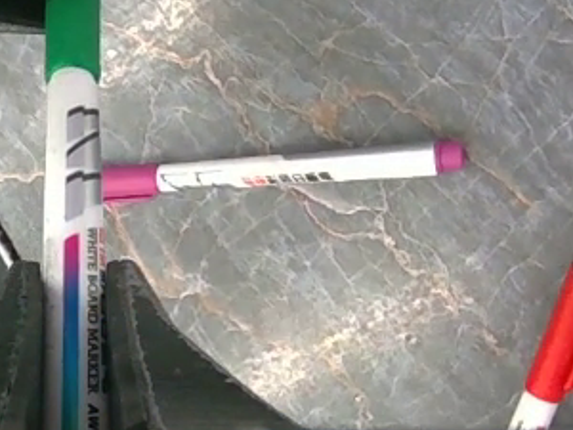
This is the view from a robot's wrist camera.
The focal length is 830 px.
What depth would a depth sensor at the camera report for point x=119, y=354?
10.2 cm
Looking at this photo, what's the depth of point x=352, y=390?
30.1 cm
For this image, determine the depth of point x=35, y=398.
9.7 cm
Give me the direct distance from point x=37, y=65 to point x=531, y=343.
19.6 cm
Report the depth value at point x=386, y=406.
29.9 cm
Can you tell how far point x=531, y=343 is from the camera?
28.2 cm
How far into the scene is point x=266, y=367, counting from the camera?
30.7 cm
